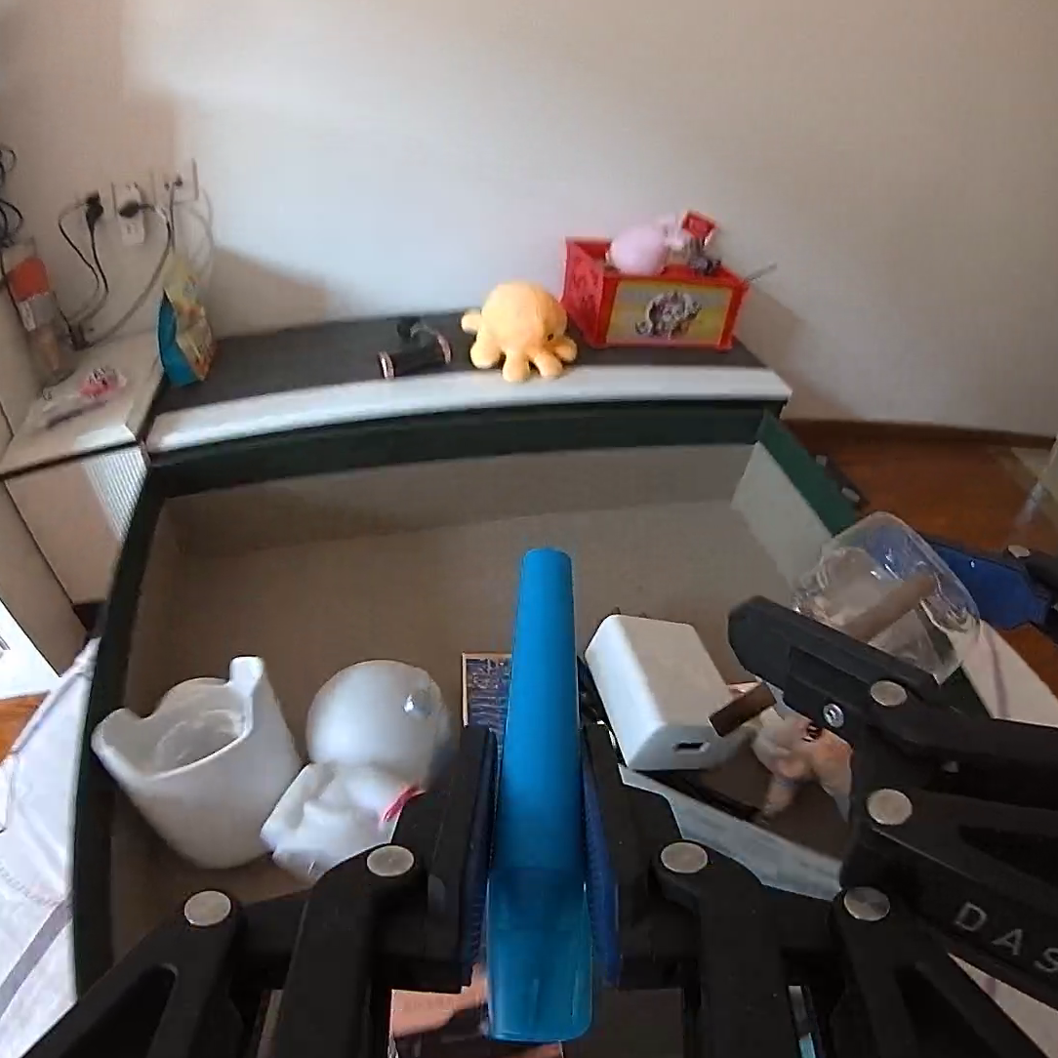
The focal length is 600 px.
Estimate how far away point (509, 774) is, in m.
0.102
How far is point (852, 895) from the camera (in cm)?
6.5
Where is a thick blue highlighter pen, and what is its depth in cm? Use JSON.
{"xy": [540, 927], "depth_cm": 8.6}
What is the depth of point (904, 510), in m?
1.558
